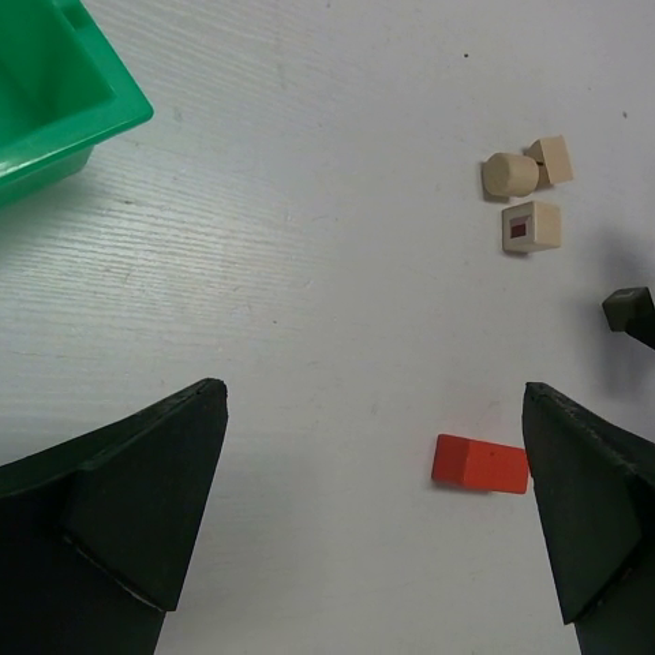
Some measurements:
**Question:** my fingertips and the red block: how far apart, in millimetres?
**Answer:** 196

**Question:** How far past the fingertips, in the pointing direction, is the green plastic bin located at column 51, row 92, in millimetres?
**Answer:** 120

**Question:** Looking at the image, does the green plastic bin sit to the right of the end effector? Answer yes or no.
**Answer:** No.

